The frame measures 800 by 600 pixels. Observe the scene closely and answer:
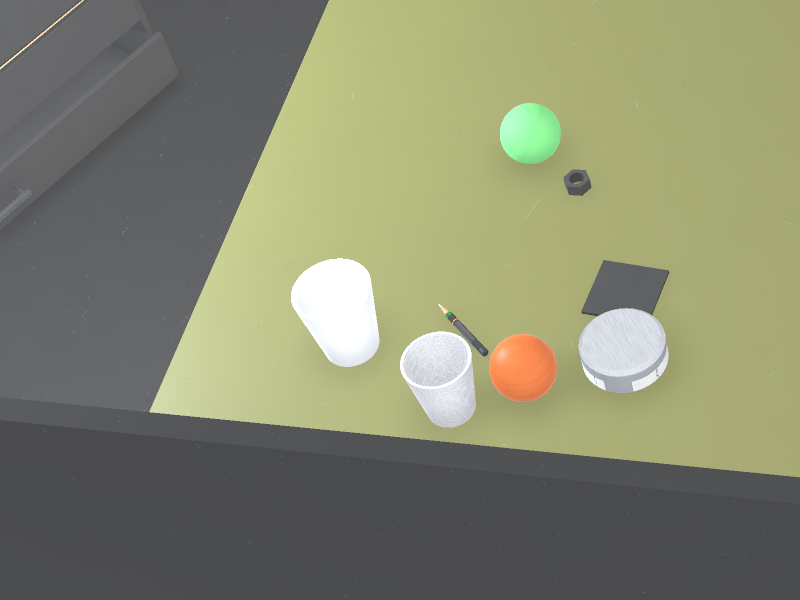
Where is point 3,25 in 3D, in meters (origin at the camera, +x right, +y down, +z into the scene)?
(-0.647, -0.448, 2.945)

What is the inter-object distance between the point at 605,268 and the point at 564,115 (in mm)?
242

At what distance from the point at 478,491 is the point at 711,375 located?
0.589 meters

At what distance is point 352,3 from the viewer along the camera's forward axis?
2.245 metres

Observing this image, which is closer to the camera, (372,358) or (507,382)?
(507,382)

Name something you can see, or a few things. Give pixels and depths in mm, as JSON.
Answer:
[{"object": "ball", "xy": [523, 368], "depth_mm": 1733}]

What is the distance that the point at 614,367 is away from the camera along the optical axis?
173.9 cm

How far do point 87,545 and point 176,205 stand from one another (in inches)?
63.35

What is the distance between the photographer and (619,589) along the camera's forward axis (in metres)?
1.271

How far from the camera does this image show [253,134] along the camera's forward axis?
308.5 cm

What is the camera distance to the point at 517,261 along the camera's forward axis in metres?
1.904

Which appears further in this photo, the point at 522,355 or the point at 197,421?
the point at 522,355

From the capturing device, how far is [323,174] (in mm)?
2057

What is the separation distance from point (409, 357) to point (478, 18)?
577 millimetres

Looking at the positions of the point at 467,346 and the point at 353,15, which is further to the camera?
the point at 353,15

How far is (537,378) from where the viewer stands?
173.6 centimetres

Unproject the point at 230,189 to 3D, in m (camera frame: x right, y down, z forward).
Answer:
(-0.282, -0.184, 3.009)

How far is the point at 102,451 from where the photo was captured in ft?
4.333
